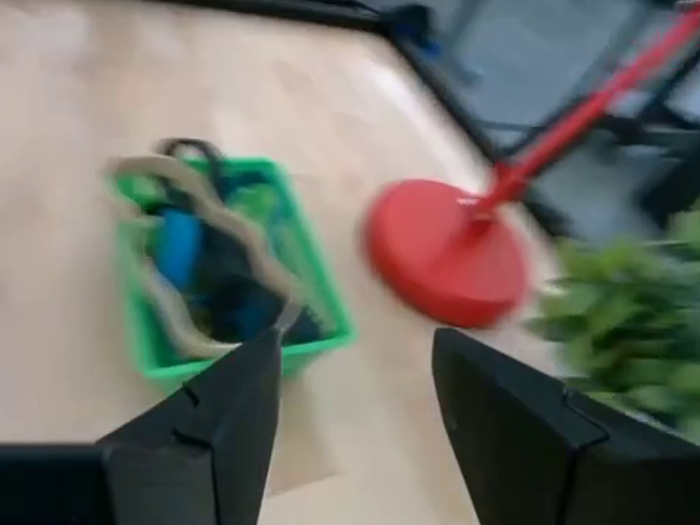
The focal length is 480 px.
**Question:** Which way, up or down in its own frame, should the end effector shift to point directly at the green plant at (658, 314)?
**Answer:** To aim directly at the green plant at (658, 314), the end effector must shift, in its own frame, down.

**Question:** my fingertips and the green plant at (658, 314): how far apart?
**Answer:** The distance from the fingertips to the green plant at (658, 314) is 21.2 cm.

